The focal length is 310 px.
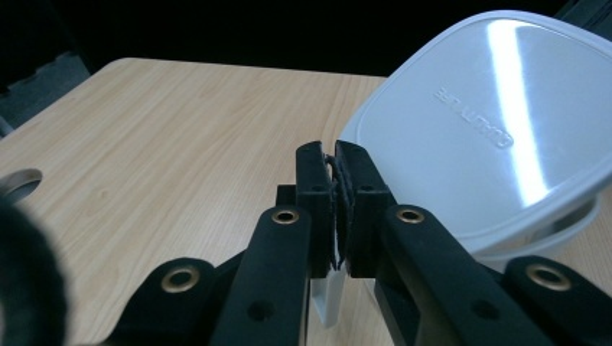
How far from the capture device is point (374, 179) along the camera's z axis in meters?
0.087

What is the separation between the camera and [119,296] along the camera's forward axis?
8.42 inches

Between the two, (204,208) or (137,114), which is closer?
(204,208)

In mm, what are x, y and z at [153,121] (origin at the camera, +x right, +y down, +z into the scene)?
(-173, -58, 354)

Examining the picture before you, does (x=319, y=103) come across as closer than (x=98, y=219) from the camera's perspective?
No

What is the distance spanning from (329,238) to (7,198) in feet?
1.137

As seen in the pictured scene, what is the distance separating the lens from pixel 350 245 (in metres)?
0.083

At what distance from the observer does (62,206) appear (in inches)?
10.80

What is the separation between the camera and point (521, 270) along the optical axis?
0.183 feet

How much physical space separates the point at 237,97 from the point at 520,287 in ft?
1.189

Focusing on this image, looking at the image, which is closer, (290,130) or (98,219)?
(98,219)

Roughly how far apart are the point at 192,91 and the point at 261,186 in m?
0.194

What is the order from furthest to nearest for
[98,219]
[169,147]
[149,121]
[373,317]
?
[149,121] > [169,147] > [98,219] > [373,317]

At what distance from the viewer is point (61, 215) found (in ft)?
0.878

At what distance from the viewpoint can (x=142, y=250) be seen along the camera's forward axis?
0.238 metres

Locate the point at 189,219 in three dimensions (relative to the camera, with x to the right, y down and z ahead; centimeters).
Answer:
(-9.5, 3.8, 25.5)

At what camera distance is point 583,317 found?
4.7 cm

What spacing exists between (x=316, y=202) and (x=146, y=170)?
26.6cm

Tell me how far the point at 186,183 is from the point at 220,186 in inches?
1.27

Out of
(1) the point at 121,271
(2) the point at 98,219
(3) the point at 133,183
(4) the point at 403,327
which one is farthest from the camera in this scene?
(3) the point at 133,183

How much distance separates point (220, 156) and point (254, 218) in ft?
0.286

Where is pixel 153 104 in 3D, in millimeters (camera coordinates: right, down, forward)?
(-185, -84, 379)

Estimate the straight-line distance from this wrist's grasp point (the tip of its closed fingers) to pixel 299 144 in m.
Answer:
0.201

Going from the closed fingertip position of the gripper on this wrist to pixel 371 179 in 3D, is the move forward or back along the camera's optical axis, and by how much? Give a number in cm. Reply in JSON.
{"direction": "back", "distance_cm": 2.5}

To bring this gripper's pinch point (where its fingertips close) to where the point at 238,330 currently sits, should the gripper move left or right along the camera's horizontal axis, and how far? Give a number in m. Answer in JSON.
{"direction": "left", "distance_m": 0.020}

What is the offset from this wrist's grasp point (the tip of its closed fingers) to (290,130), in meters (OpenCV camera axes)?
(-0.026, -0.046, 0.214)

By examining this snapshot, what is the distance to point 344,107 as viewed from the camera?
0.349m
